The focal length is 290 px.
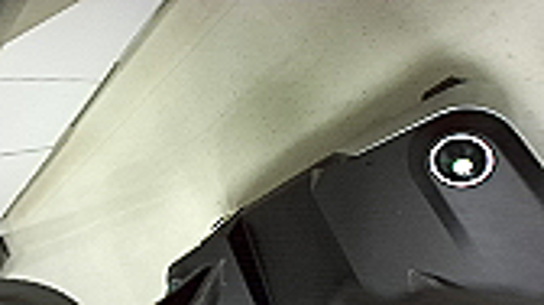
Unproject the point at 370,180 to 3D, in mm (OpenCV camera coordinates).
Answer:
(119, 33, 352)

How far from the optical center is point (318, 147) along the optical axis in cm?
67.8

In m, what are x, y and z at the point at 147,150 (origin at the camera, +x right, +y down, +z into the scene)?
(-0.421, -0.007, 0.992)

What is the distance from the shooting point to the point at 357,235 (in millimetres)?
367

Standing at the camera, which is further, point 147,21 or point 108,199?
point 108,199

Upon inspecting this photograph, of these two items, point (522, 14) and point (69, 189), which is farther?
point (69, 189)

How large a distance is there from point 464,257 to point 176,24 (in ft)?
2.798

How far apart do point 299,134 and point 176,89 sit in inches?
16.45

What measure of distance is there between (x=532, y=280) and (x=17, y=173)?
5.252 ft

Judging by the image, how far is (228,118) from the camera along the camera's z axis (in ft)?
2.609

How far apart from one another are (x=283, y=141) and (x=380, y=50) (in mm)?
292

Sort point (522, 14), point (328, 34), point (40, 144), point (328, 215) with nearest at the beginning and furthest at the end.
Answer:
point (328, 215)
point (522, 14)
point (328, 34)
point (40, 144)

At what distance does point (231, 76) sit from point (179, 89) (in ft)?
0.637

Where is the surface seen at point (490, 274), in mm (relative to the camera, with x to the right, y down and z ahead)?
(222, 123, 296)

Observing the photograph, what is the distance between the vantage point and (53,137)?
1.142m

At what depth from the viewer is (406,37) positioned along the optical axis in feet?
1.814

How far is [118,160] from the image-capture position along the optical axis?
3.583ft

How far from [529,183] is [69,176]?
1.563m

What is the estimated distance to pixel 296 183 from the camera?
0.473 meters

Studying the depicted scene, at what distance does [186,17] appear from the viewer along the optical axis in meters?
0.809

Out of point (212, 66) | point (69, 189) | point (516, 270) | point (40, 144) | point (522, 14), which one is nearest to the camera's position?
point (516, 270)

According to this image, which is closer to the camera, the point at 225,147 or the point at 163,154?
the point at 225,147

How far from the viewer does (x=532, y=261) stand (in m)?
0.277
